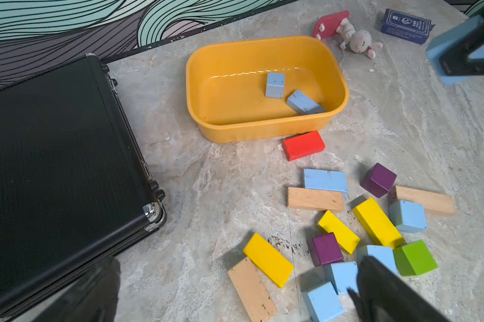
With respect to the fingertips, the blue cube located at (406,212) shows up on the right side of the frame.
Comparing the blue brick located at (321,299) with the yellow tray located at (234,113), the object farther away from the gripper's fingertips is the yellow tray.
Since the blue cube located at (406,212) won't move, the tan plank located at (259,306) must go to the right in the image to meet it.
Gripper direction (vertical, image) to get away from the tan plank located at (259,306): up.
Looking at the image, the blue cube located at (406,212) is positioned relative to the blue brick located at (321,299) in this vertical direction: up.
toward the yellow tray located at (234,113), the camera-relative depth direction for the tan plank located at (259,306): farther
